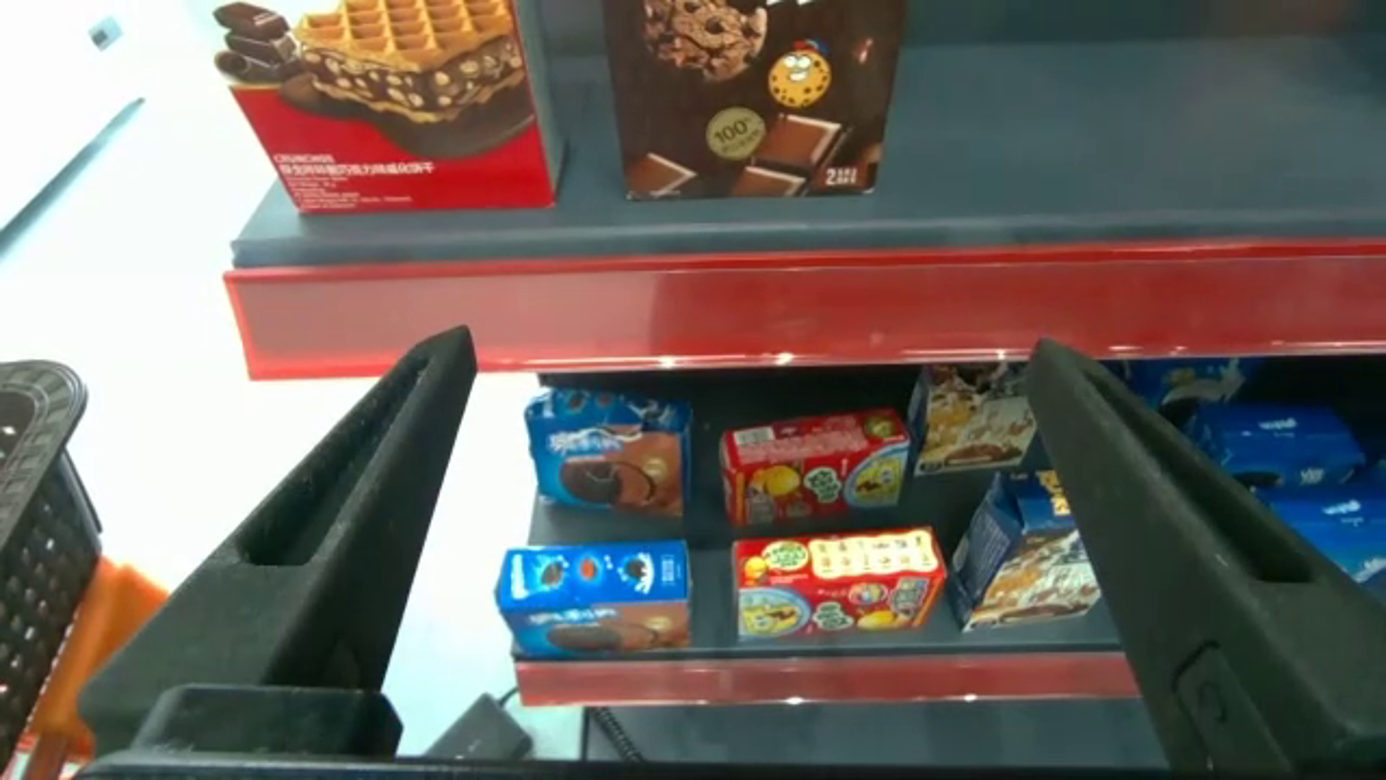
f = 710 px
Which half of the photo, left or right, would you crop off to keep the black basket @ (x=50, y=544)?

right

In standard image coordinates, is the x value of the black basket @ (x=50, y=544) greater than half the image width?

no

